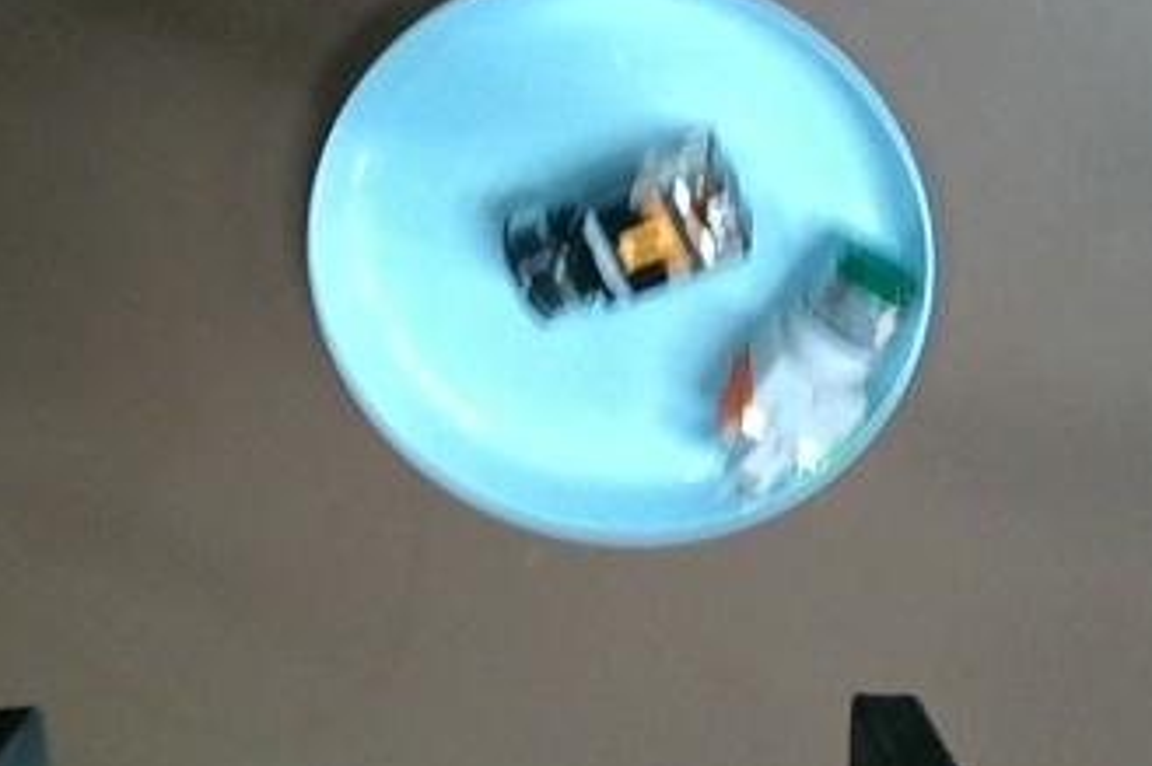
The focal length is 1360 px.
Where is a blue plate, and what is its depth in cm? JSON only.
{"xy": [576, 428], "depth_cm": 43.8}
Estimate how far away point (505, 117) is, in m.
0.401
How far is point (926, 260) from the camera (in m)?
0.386
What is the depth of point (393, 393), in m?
0.434
